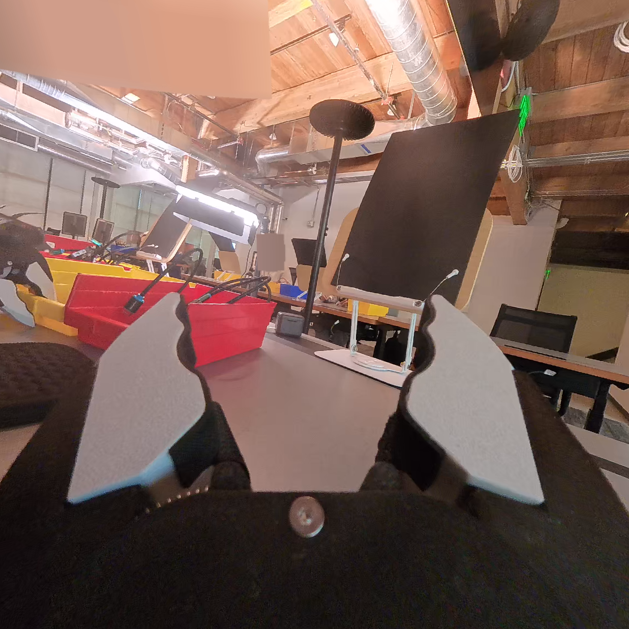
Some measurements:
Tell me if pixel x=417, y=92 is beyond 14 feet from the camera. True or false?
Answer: false
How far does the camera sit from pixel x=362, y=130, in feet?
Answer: approximately 6.2 feet
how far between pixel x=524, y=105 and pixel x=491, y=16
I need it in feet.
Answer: approximately 4.1 feet
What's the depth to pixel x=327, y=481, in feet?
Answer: approximately 0.8 feet
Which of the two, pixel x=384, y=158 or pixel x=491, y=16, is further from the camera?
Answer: pixel x=491, y=16
